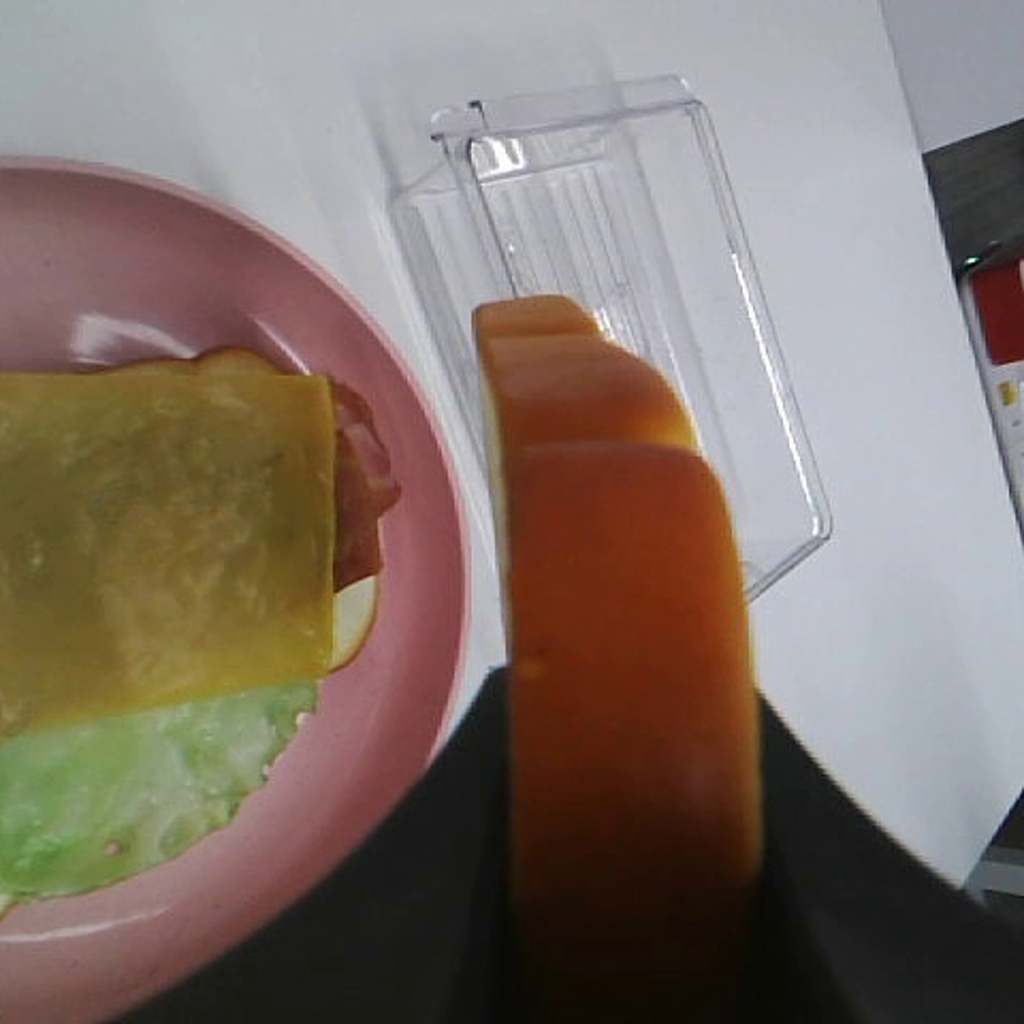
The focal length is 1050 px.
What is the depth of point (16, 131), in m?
0.278
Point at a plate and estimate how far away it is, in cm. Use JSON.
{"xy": [69, 265], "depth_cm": 27.5}
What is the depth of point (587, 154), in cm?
43.3
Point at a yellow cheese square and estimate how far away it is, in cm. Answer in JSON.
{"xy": [144, 517], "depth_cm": 25.2}
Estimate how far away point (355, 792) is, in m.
0.305
